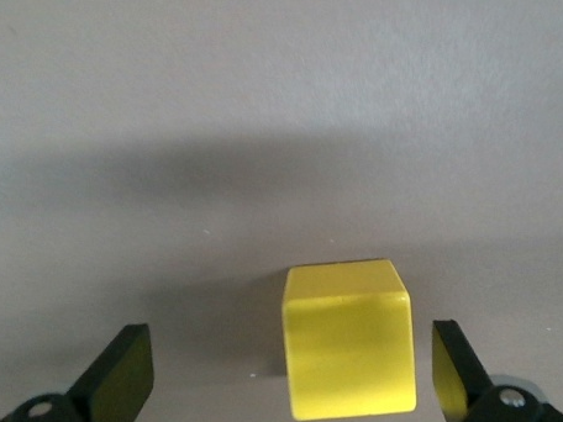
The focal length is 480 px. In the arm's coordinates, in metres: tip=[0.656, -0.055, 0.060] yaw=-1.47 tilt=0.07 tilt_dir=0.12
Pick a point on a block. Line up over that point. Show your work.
Block: at (346, 339)
Where the gripper would land: (295, 313)
Error right in the image: about 0.020 m
Error up in the image: about -0.011 m
Image right, in the arm's axes = (cos(yaw), sin(yaw)) = (cos(-1.47), sin(-1.47)) = (0.101, -0.995)
Image up, in the arm's axes = (-sin(yaw), cos(yaw)) = (0.995, 0.101)
Move = error right * image right + error up * image up = 0.020 * (0.101, -0.995) + (-0.011) * (0.995, 0.101) = (-0.009, -0.021) m
New position = tip + move = (0.656, -0.055) + (-0.009, -0.021) = (0.647, -0.076) m
Distance to move = sqrt((-0.009)^2 + (-0.021)^2) = 0.023 m
Lined up to begin with (within 0.02 m)? 0.023 >= 0.02, so no
